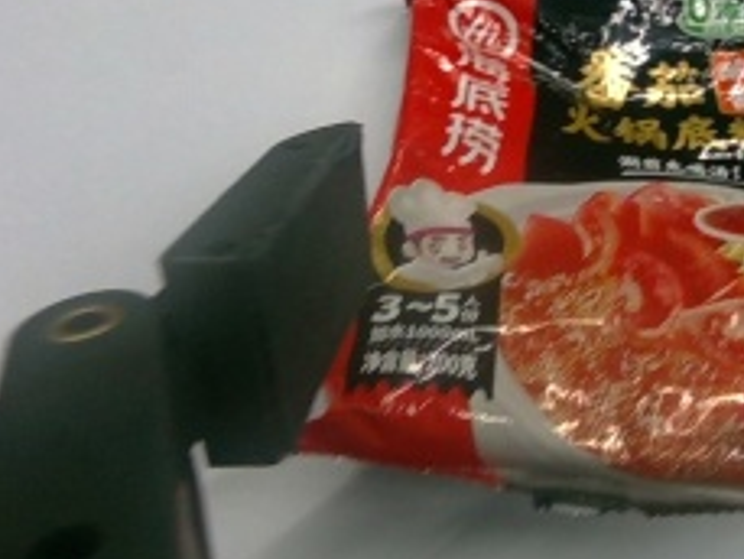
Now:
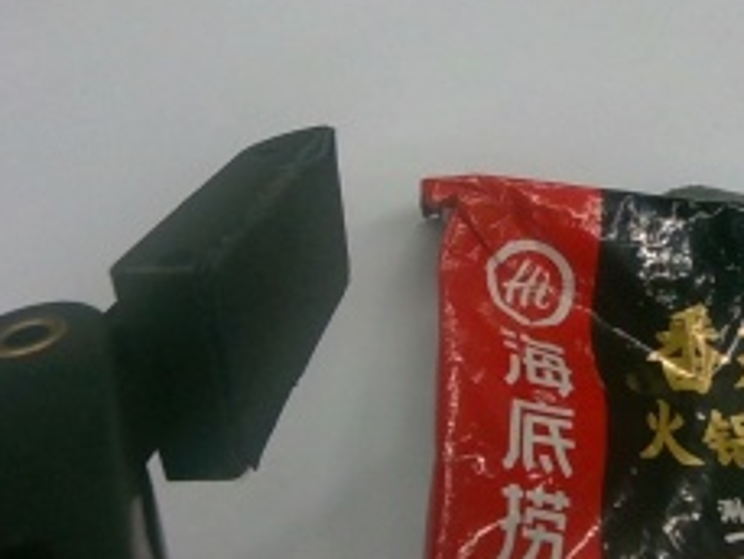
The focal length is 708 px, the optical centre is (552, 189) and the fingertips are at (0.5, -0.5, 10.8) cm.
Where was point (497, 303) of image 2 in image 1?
[456, 36]
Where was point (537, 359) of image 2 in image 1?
[485, 74]
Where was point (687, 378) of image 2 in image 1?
[605, 101]
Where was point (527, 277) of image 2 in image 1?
[482, 26]
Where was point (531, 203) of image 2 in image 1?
out of view
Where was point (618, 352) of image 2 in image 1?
[550, 77]
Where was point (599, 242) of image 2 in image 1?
[538, 4]
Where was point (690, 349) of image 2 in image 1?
[607, 78]
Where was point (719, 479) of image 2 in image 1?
[622, 148]
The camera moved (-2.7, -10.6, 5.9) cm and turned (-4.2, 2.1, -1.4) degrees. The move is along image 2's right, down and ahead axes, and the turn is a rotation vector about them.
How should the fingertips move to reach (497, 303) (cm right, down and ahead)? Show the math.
Match in image 1: (456, 36)
Lens distortion: small
Corrected for the turn = (456, 36) rotated by (4.2, -2.1, 1.4) degrees = (432, -23)
Parallax in y = -23 - 303 = -326 px
Pixels from centre = -23 - 189 = -212 px
Depth = (focal length * move down - pixels from centre * move ahead) / parallax = (708 * (-10.6) - (-212) * 5.9) / (-326) = (-7504.8 - (-1250.8)) / (-326) = -6254 / (-326) = 19.2 cm
Right of the camera = (x - centre x) * depth / focal length = (497 - 552) * 19.2 / 708 = -1.5 cm
Down from the camera = (y - centre y) * depth / focal length = (303 - 189) * 19.2 / 708 = 3.1 cm
Offset = (right, down, depth) - fingertips = (-1.5, 3.1, 19.2) - (0.5, -0.5, 10.8) = (-2.0, 3.6, 8.4) cm
Would the fingertips close on that exact spot? no
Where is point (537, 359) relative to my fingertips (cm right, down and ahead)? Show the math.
Match in image 1: (485, 74)
Lens distortion: small
Corrected for the turn = (485, 74) rotated by (4.2, -2.1, 1.4) degrees = (461, 17)
Parallax in y = 17 - 359 = -342 px
Pixels from centre = 17 - 189 = -172 px
Depth = (focal length * move down - pixels from centre * move ahead) / parallax = (708 * (-10.6) - (-172) * 5.9) / (-342) = (-7504.8 - (-1014.8)) / (-342) = -6490 / (-342) = 19.0 cm
Right of the camera = (x - centre x) * depth / focal length = (537 - 552) * 19.0 / 708 = -0.4 cm
Down from the camera = (y - centre y) * depth / focal length = (359 - 189) * 19.0 / 708 = 4.6 cm
Offset = (right, down, depth) - fingertips = (-0.4, 4.6, 19.0) - (0.5, -0.5, 10.8) = (-0.9, 5.1, 8.2) cm
Would the fingertips close on that exact spot? no
